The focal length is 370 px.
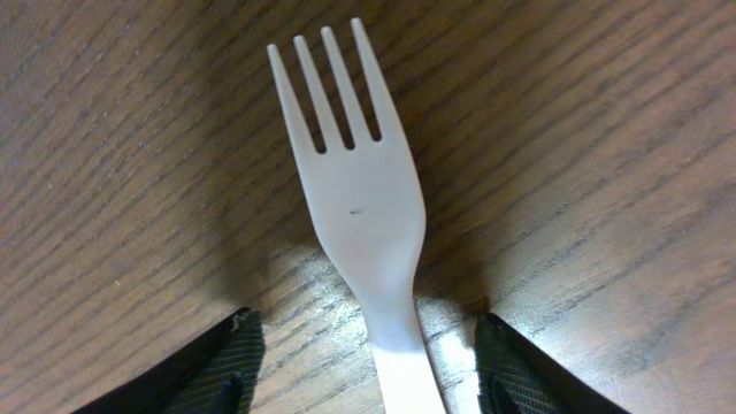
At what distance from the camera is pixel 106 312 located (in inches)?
4.14

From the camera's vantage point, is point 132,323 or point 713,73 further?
point 132,323

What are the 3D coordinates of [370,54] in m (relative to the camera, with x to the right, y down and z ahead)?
(0.001, -0.031, 0.076)

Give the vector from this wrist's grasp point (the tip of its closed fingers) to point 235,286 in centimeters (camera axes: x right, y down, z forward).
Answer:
(-3.4, -1.3, 0.4)

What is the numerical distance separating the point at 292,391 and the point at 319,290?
0.036 m

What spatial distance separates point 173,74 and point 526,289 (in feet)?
0.315

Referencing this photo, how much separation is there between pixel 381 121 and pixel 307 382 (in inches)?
3.02

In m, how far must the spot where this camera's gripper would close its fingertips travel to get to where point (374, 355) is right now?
0.005

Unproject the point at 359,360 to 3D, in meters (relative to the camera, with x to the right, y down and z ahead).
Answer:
(-0.001, 0.043, 0.102)

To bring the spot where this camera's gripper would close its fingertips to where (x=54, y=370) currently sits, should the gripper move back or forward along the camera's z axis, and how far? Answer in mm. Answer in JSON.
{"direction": "forward", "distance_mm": 20}

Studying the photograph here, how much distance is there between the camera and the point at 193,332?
0.105 metres

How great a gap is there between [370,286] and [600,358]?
6.3 cm

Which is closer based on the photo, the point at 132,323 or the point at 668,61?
the point at 668,61

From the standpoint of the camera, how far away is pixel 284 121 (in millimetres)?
83

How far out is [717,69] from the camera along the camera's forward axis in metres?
0.072

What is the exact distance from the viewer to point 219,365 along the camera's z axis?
2.83 inches

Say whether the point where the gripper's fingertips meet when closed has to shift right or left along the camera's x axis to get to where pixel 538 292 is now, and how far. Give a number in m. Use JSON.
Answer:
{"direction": "right", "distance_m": 0.043}

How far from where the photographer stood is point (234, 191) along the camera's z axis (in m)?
0.090

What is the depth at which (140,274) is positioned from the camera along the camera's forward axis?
0.328 ft

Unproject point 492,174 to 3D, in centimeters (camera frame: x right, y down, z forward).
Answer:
(2.8, -0.7, 8.3)

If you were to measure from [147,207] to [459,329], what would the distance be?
0.085 meters

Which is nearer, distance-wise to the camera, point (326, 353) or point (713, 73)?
point (713, 73)

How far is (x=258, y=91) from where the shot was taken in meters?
0.081

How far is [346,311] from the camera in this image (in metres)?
0.098

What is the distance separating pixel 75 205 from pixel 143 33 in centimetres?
4.8
